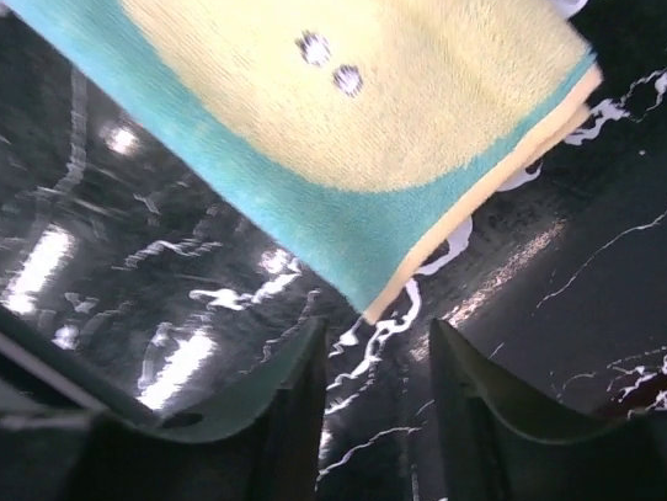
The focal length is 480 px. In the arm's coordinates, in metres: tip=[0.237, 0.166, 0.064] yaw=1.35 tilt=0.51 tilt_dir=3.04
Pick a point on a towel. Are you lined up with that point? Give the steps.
Towel: at (356, 104)
Where the gripper would land: (385, 288)
Gap right in the picture: about -0.009 m
Gap up in the picture: about 0.066 m
Picture right, in the arm's axes = (cos(yaw), sin(yaw)) = (cos(1.35), sin(1.35)) = (0.219, 0.976)
Picture up, in the arm's axes = (-sin(yaw), cos(yaw)) = (-0.976, 0.219)
Move = gap right * picture right + gap up * picture up = -0.009 * (0.219, 0.976) + 0.066 * (-0.976, 0.219) = (-0.066, 0.006) m
Target = tip + move = (0.237, 0.166) + (-0.066, 0.006) = (0.171, 0.172) m
Length of the move = sqrt((-0.066)^2 + 0.006^2) = 0.066 m
Lined up (within 0.02 m)? 0.066 >= 0.02, so no
